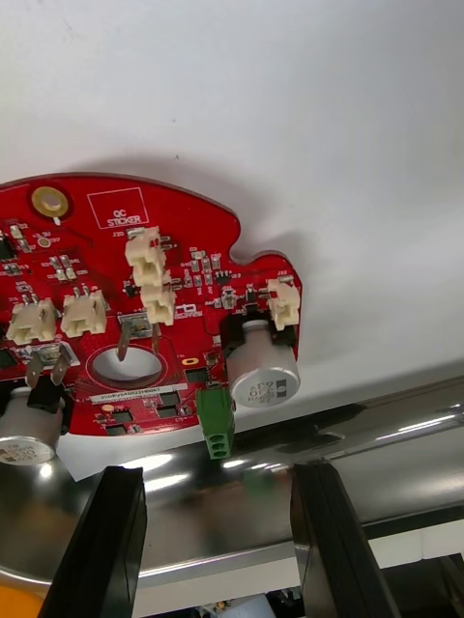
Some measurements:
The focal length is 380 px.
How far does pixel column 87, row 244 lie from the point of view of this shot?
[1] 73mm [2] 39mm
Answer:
1
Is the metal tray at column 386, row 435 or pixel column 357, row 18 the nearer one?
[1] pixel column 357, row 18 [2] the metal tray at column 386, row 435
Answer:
1
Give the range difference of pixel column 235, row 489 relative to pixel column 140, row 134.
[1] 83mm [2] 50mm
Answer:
2
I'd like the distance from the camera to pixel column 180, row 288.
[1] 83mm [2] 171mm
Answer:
1
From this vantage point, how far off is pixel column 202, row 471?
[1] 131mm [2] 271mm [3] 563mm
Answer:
1
